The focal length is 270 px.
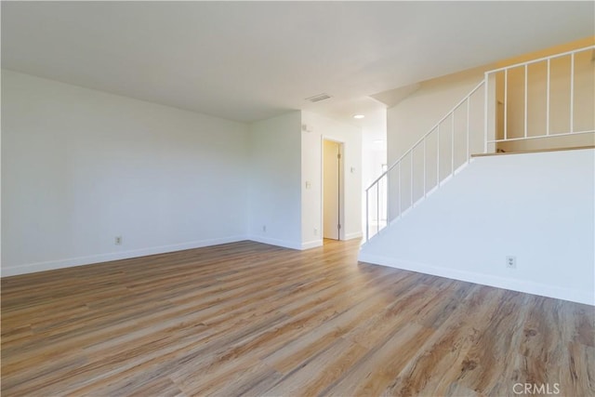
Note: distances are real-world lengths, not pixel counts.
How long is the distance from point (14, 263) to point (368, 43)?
194 inches

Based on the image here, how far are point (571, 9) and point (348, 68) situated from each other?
1.88 meters

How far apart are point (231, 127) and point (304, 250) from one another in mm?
2972

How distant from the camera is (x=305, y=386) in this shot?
1487 mm

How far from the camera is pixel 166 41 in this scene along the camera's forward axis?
2.60m

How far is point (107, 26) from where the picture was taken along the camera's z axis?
2.38 metres

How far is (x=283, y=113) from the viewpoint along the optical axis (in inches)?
201

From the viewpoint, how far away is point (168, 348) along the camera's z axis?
1862 millimetres

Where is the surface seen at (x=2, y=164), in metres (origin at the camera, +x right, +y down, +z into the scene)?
(-3.60, -0.42, 3.27)

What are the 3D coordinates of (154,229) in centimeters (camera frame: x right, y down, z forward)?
(-243, 52, 457)

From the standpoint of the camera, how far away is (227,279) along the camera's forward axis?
10.9 feet

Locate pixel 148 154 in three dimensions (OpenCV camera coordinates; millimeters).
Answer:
(-2499, -732, 4488)

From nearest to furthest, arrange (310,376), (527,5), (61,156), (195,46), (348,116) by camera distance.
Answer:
(310,376) < (527,5) < (195,46) < (61,156) < (348,116)

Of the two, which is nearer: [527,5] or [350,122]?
[527,5]

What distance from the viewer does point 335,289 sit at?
2.96m

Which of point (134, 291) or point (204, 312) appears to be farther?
point (134, 291)

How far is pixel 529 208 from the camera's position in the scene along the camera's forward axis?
9.18ft

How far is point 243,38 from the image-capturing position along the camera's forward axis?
254 cm

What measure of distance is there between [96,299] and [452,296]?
3621 millimetres

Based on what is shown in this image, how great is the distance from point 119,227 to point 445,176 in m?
5.18

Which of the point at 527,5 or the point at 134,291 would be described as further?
the point at 134,291

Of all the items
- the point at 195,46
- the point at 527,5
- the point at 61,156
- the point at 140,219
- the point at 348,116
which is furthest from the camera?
the point at 348,116

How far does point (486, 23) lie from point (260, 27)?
197cm
